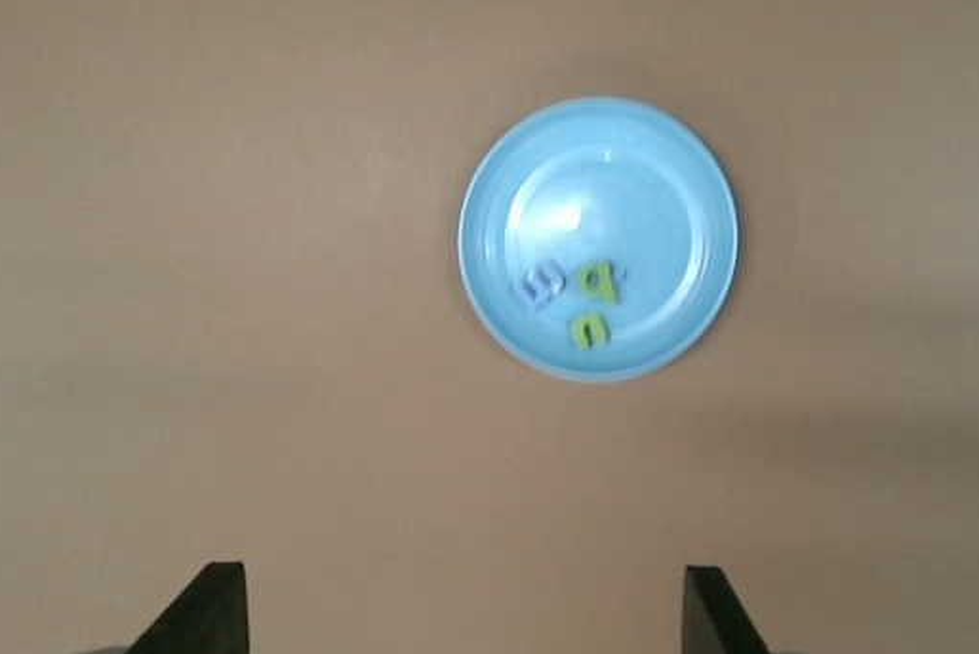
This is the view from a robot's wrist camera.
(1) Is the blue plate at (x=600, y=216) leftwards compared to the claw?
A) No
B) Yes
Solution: A
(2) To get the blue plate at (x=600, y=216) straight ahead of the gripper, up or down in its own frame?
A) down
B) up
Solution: B
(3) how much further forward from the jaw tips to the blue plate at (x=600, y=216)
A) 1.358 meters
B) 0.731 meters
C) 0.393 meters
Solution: C
